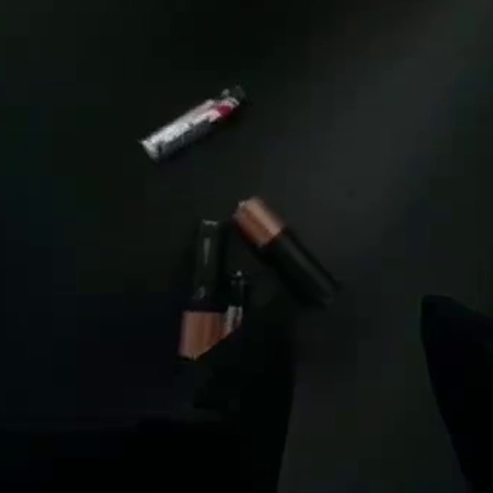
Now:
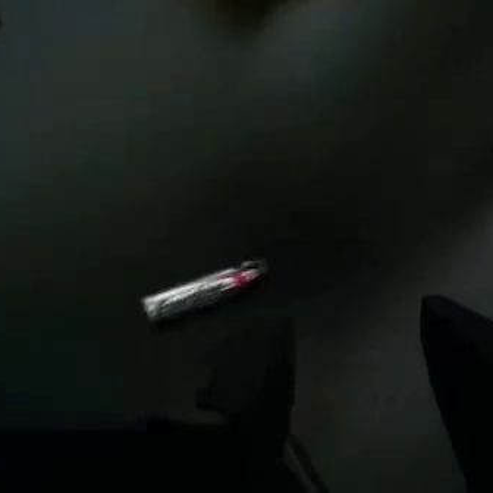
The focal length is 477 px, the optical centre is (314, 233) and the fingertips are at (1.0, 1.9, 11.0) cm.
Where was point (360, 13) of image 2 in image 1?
out of view
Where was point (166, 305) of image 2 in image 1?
[165, 145]
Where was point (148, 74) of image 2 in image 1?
out of view
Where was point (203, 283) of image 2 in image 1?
[193, 118]
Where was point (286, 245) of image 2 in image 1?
[261, 64]
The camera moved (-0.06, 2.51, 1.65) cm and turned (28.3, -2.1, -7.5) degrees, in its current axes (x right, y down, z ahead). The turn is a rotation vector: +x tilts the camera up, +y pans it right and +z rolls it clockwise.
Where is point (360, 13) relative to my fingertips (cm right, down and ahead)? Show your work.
Same point in image 1: out of view, so can't triangulate
Estimated depth ≈ 29.0 cm
Right of the camera = (x - centre x) × depth / focal length = (360 - 314) × 29.0 / 477 = 2.8 cm
Down from the camera = (y - centre y) × depth / focal length = (13 - 233) × 29.0 / 477 = -13.4 cm
Offset = (right, down, depth) - fingertips = (2.8, -13.4, 29.0) - (1.0, 1.9, 11.0) = (1.8, -15.3, 18.0) cm
If I closed now, would that point be between the fingertips? no
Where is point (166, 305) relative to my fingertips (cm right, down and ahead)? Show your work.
Same point in image 1: (165, 145)
Lens distortion: small
Corrected for the turn = (165, 145) rotated by (-28.3, 2.1, 7.5) degrees = (178, 367)
Shift in y = 367 - 305 = 62 px
Pixels from centre = 367 - 233 = 134 px
Depth = (focal length × move down - pixels from centre × move ahead) / shift = (477 × 2.51 - 134 × 1.65) / 62 = (1197.27 - 221.1) / 62 = 976.17 / 62 = 15.7 cm
Right of the camera = (x - centre x) × depth / focal length = (166 - 314) × 15.7 / 477 = -4.9 cm
Down from the camera = (y - centre y) × depth / focal length = (305 - 233) × 15.7 / 477 = 2.4 cm
Offset = (right, down, depth) - fingertips = (-4.9, 2.4, 15.7) - (1.0, 1.9, 11.0) = (-5.9, 0.5, 4.7) cm
If I closed now, would that point be between the fingertips? no
